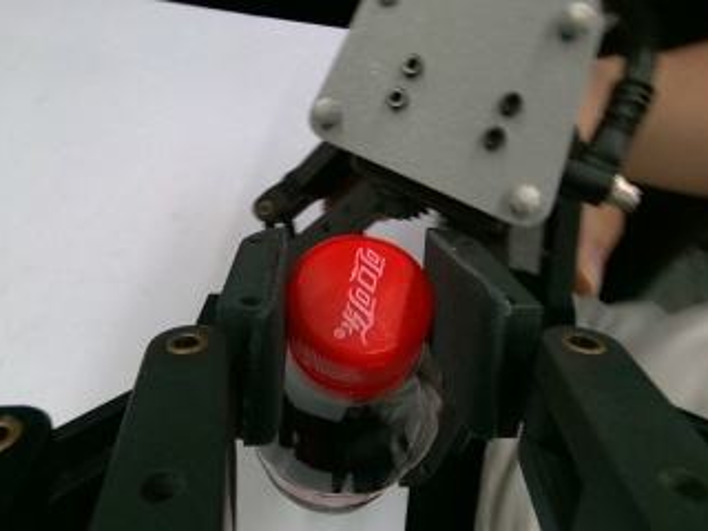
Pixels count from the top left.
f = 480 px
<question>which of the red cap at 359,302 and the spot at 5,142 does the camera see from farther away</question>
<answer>the spot at 5,142</answer>
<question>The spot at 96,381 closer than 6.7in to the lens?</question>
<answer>no</answer>
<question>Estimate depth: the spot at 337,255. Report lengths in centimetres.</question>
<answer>approximately 10.4cm</answer>
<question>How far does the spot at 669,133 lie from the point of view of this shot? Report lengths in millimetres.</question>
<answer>approximately 298mm</answer>
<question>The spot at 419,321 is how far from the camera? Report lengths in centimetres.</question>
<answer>approximately 9.8cm</answer>
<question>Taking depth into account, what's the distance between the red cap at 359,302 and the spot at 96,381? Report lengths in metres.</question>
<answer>approximately 0.242m</answer>
